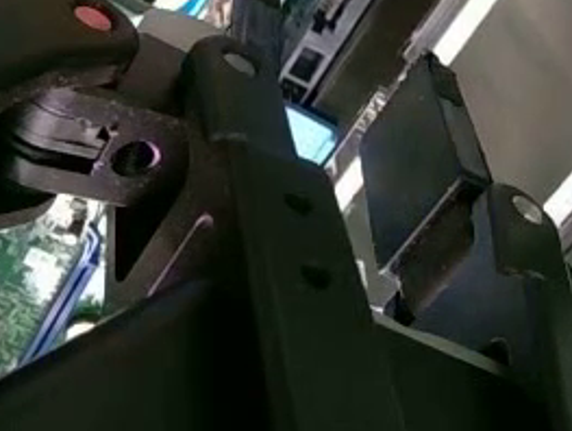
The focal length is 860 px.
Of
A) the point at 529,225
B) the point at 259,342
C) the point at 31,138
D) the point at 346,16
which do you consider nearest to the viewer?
the point at 259,342

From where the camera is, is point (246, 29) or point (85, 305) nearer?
point (246, 29)

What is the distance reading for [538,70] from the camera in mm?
273

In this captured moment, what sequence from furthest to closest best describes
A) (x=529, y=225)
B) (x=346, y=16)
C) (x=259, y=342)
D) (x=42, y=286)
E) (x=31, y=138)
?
(x=42, y=286) > (x=346, y=16) > (x=529, y=225) > (x=31, y=138) > (x=259, y=342)

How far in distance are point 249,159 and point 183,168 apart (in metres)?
0.02

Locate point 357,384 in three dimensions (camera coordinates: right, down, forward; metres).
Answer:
(0.006, 0.014, 0.075)

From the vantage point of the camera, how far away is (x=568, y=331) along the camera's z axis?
9.9cm

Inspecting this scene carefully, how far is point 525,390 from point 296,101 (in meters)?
0.11

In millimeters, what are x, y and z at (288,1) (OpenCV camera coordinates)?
(0, -48, 190)

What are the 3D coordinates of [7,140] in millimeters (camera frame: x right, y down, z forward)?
(-33, -9, 101)

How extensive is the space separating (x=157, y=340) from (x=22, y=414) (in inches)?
0.59

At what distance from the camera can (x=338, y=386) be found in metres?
0.07

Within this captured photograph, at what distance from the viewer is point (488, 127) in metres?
0.29

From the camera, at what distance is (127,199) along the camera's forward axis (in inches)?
4.39

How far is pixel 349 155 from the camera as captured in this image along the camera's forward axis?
20.6cm

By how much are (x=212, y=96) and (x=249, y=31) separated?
0.03 metres

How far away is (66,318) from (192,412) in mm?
352

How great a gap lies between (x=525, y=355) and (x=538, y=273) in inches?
0.75

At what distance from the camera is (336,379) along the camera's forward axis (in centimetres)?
7.4

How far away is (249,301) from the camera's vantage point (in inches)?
3.16

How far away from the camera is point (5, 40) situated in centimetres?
9.4

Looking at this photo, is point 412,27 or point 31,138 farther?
point 412,27

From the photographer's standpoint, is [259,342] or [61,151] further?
[61,151]
